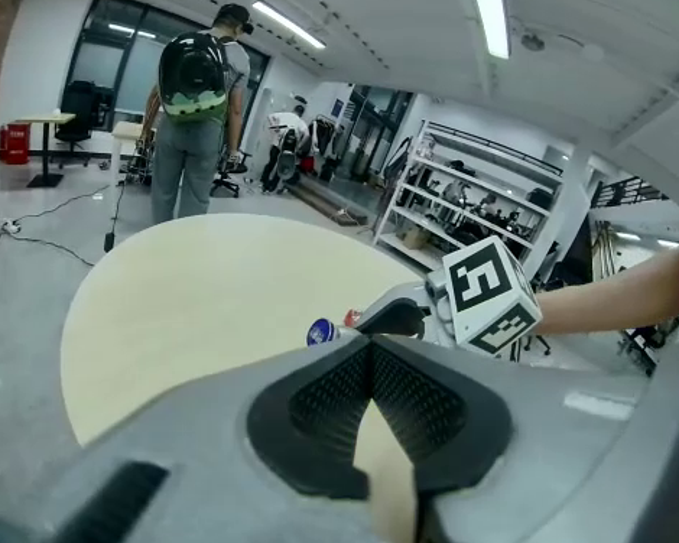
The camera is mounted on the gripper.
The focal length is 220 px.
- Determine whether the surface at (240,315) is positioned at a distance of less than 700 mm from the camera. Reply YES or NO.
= YES
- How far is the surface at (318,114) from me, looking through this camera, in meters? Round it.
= 4.52
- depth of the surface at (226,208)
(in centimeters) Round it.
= 253
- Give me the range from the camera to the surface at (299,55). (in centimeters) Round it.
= 316
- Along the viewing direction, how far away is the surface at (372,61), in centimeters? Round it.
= 257
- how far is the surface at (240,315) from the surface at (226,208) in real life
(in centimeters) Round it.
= 259
